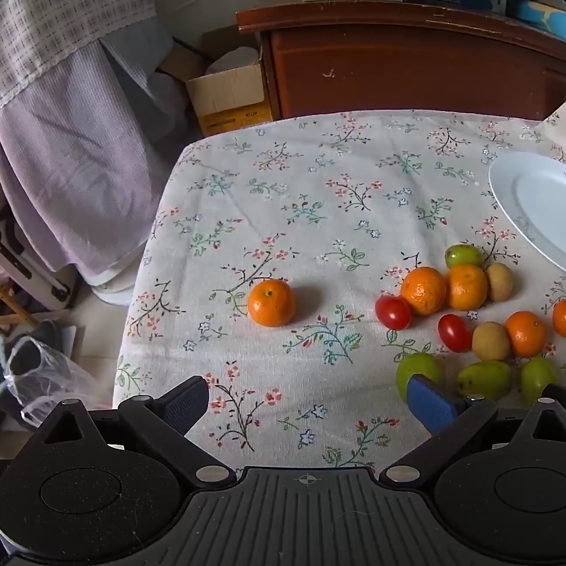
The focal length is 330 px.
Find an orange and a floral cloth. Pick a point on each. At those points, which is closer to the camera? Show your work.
Orange: at (270, 299), depth ≈ 21.3 cm
Floral cloth: at (335, 205), depth ≈ 29.3 cm
Comparison: 21.3 < 29.3
Answer: orange
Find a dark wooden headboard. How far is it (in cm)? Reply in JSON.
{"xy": [340, 55], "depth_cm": 30.2}
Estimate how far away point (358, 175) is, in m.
0.31
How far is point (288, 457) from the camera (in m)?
0.18
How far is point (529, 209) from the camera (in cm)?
26.9
